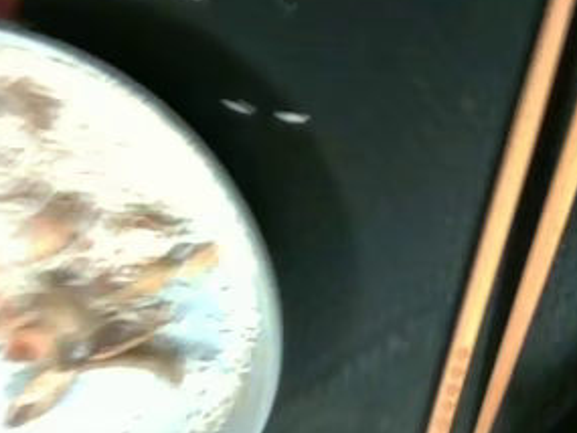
The photo places the surface at (418, 355) at a depth of 23.3 centimeters.
The surface at (128, 63) sits 22.6 centimeters from the camera.
The distance between the lens and the surface at (146, 300) is 23.7 centimeters.
Between the surface at (88, 175) and the surface at (573, 51), the more distant from the lens is the surface at (88, 175).
The surface at (409, 195) sits 21.8 centimeters from the camera.
Straight-line distance, the surface at (88, 175) to the surface at (409, 195): 10.5 centimeters.
In this image, the depth of the surface at (181, 264) is roughly 23.1 centimeters.
